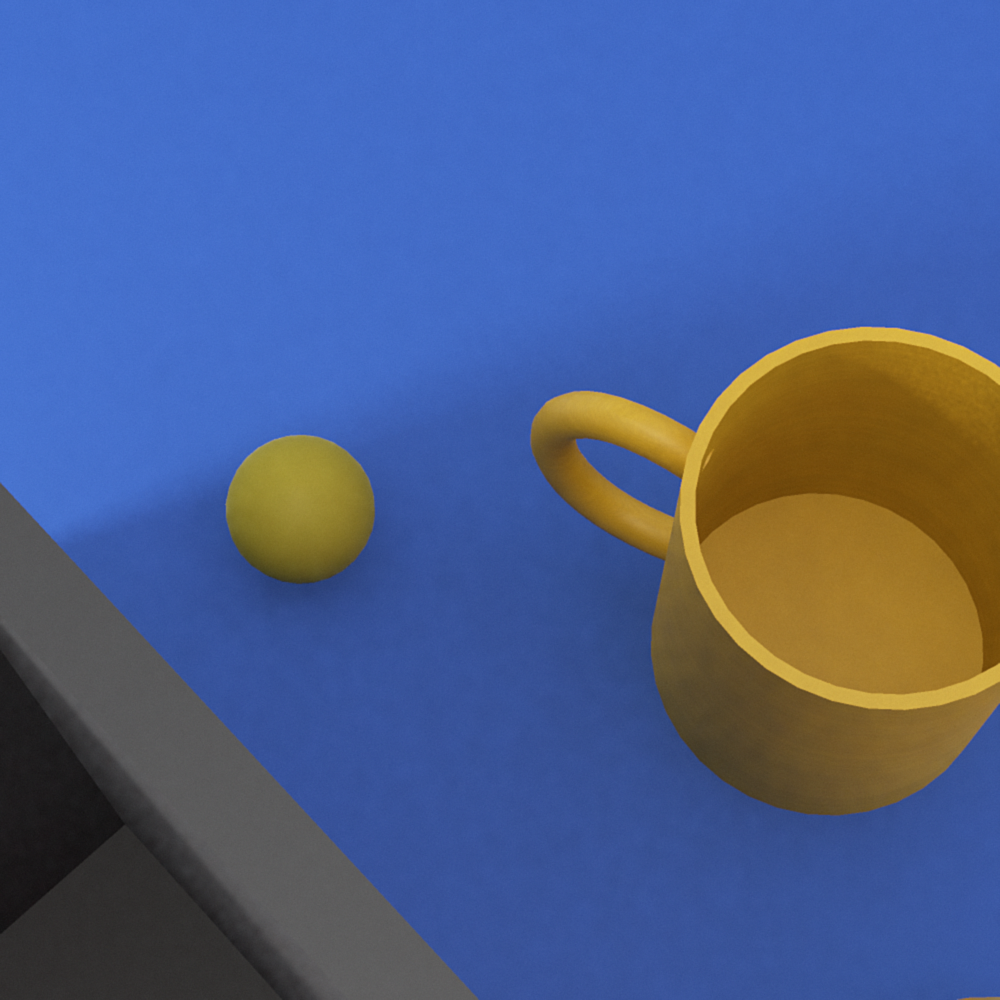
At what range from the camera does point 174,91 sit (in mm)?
590

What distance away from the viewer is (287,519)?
1.690 ft

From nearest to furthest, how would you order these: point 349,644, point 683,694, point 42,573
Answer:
point 42,573 → point 683,694 → point 349,644

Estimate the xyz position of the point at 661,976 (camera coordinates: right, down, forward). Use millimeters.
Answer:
(36, 106, 512)

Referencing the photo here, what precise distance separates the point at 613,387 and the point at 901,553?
3.16 inches

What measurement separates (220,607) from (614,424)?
12.1 centimetres

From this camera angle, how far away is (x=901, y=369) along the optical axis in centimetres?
47.6

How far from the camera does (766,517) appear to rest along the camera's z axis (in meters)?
0.545

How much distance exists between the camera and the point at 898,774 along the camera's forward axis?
1.618 ft

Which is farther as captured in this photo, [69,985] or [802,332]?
[802,332]

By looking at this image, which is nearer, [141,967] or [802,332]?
[141,967]

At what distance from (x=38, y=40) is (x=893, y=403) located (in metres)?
0.248

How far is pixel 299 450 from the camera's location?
52.1 centimetres

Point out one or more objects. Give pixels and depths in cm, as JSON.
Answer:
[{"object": "mug", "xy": [816, 561], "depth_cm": 54.2}]

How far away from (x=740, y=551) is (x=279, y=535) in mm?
109

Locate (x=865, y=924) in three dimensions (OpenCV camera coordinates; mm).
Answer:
(82, 95, 516)

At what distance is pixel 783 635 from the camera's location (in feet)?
1.756

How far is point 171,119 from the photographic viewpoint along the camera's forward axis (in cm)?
58.7
